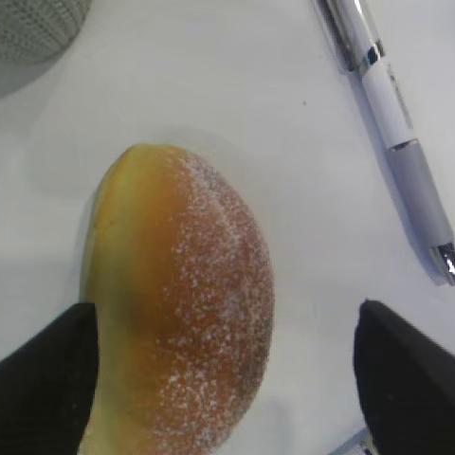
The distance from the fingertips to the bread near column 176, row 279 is 21 mm.
